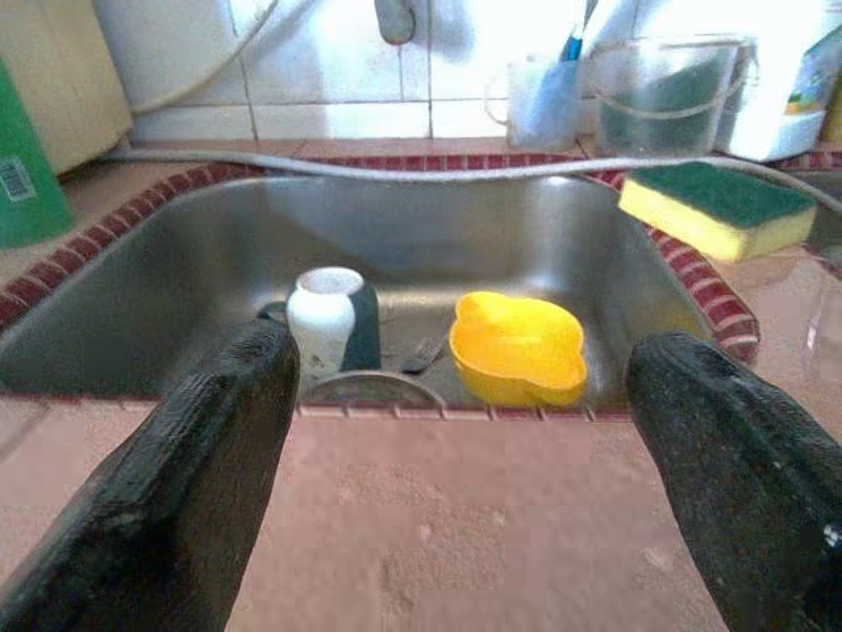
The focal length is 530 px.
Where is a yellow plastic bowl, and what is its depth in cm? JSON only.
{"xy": [516, 348], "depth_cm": 43.5}
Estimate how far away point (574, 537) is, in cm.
16.8
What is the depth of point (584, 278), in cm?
48.2
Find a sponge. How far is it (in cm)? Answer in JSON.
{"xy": [732, 216], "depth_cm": 31.3}
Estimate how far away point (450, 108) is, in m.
0.543
